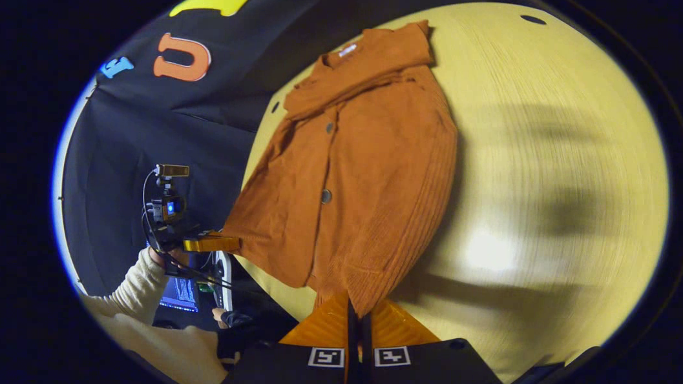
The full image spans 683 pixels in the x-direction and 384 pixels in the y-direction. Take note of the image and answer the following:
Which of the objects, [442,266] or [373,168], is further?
[373,168]

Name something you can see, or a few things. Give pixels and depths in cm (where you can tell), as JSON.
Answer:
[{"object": "table", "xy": [545, 180]}, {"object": "garment", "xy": [358, 161], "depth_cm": 27.2}]

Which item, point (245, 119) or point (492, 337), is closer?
point (492, 337)

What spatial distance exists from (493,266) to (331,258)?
0.645 feet

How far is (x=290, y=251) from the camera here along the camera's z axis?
0.343 metres

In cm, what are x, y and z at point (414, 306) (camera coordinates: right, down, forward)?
(7.3, 13.2, 17.2)

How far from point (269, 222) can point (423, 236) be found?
36.8cm

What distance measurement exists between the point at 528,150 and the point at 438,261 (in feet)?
0.492

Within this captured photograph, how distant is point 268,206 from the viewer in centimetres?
45.6

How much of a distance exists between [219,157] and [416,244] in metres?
1.177

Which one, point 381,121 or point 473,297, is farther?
point 381,121

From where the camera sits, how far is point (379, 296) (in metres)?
0.112

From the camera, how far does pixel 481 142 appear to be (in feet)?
0.540

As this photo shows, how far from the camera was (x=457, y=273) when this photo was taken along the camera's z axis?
0.154 metres

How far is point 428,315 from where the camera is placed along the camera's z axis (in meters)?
0.158

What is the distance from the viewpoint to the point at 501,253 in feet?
0.426

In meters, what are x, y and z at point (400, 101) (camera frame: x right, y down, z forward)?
(0.075, -0.138, 0.243)

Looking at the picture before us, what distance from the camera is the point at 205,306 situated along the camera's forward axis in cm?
99.1
